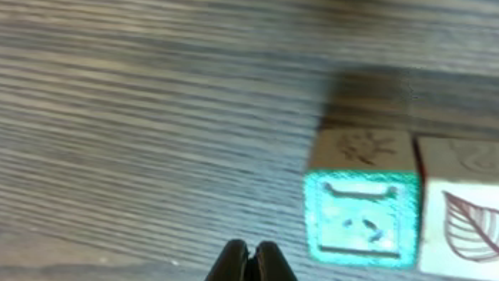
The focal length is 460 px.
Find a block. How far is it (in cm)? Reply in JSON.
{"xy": [489, 211], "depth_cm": 11.5}
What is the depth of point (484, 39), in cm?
13.2
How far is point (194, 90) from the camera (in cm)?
15.8
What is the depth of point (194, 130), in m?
0.163
